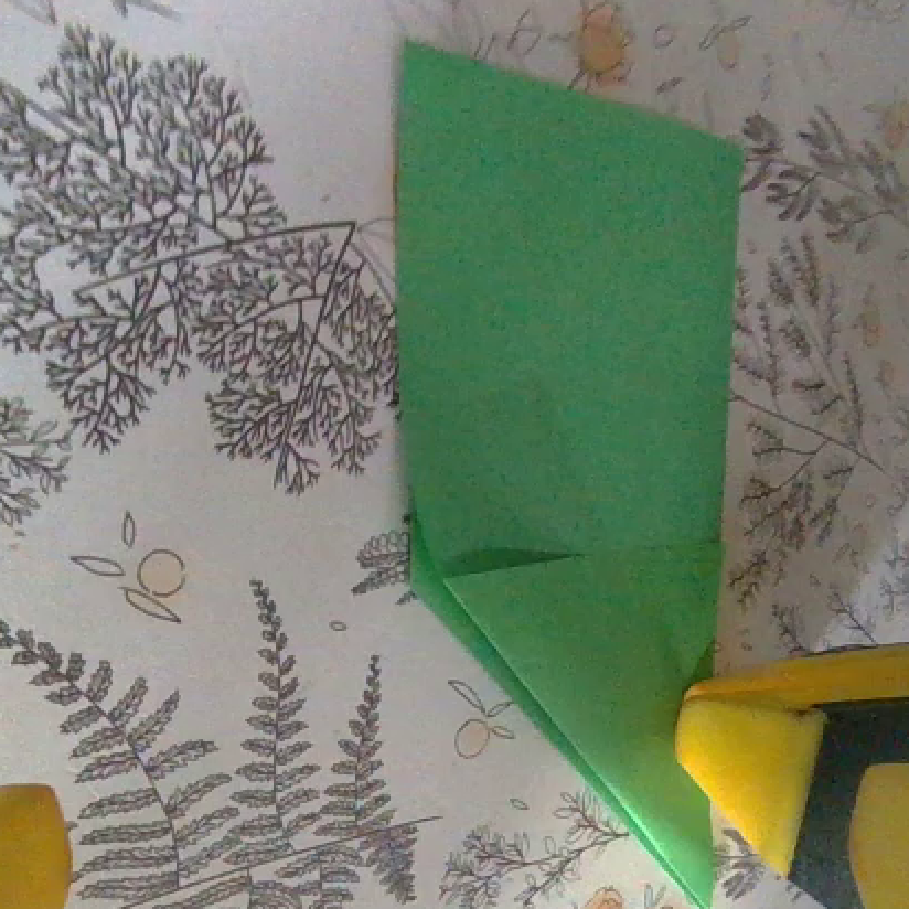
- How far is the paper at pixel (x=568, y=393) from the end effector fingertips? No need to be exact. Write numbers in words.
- Eleven centimetres
